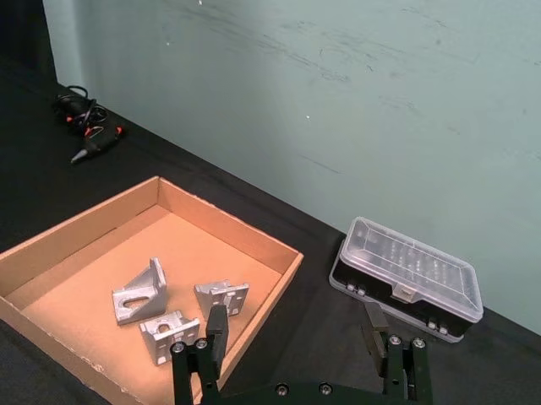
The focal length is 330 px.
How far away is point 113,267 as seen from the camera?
327 millimetres

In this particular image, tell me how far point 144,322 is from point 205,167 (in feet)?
0.949

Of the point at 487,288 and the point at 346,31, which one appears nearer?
the point at 346,31

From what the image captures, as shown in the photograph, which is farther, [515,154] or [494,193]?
[494,193]

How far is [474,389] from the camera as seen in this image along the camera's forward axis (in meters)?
0.324

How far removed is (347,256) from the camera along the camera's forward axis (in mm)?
361

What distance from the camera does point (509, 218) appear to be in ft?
1.996

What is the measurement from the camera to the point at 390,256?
377mm

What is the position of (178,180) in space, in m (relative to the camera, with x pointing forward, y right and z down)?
(0.476, -0.130, -0.032)

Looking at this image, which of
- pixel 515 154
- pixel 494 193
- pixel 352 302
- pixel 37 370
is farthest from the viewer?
pixel 494 193

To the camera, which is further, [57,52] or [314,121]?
[57,52]

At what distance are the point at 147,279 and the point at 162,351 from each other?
7.2 cm

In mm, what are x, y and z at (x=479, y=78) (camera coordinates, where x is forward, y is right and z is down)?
(542, 345, -206)

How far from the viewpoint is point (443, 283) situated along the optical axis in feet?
1.195

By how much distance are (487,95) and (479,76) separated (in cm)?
3.5

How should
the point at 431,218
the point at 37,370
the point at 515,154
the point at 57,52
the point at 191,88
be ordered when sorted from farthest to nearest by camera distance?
the point at 57,52 > the point at 191,88 > the point at 431,218 > the point at 515,154 > the point at 37,370

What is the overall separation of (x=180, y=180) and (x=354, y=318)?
0.296 m

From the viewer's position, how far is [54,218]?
14.22 inches

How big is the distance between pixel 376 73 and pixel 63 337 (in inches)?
24.18

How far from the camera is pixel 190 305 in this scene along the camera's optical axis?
1.038ft

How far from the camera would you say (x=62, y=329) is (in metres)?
0.267

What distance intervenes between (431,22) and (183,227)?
51.5 cm

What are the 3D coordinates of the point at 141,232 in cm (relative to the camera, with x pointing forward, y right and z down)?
(37.4, -14.4, 3.3)
